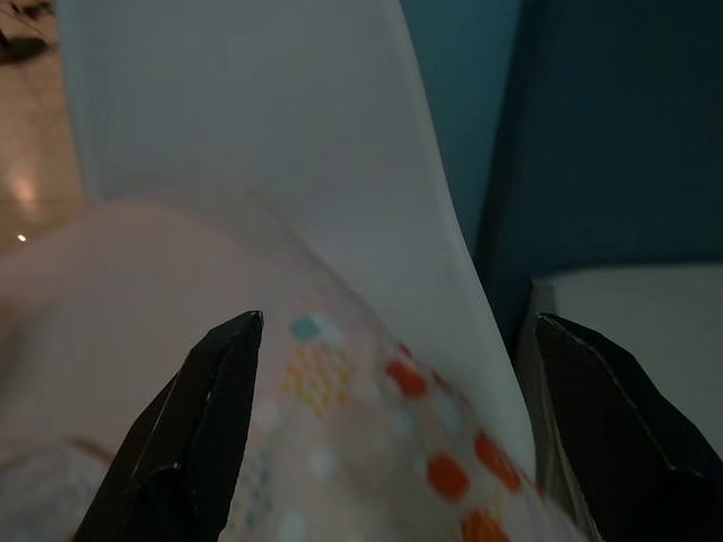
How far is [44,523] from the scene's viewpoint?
0.282 m

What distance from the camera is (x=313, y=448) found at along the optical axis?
309mm

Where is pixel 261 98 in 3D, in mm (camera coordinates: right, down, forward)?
(-99, -166, 452)

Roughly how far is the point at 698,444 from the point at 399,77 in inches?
17.53

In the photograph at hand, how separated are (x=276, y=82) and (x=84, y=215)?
22.3 centimetres

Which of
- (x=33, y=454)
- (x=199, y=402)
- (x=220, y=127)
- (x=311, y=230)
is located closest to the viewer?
(x=199, y=402)

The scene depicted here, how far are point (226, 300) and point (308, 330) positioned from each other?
70 mm

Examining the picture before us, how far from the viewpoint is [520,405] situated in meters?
0.419

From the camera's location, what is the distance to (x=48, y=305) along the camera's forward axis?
0.369 m

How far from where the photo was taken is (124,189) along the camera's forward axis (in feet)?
1.492

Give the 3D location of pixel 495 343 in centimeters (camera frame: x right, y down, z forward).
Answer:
(13.5, 7.9, 46.5)

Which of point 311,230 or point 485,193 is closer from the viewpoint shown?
point 311,230

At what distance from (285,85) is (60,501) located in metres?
0.381

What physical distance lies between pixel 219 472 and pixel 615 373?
72 millimetres

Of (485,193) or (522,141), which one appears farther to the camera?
(485,193)

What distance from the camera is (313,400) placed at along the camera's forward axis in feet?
1.076

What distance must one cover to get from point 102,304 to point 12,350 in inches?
2.75

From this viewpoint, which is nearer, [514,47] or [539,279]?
[514,47]

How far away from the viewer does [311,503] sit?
0.292 m

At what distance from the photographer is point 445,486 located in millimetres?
309

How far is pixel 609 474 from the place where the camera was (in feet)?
0.263

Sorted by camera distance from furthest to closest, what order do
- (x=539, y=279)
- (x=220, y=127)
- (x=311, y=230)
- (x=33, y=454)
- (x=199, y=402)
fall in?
(x=539, y=279) > (x=311, y=230) > (x=220, y=127) > (x=33, y=454) > (x=199, y=402)

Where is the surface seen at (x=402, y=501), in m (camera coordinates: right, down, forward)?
(0.027, 0.155, 0.300)
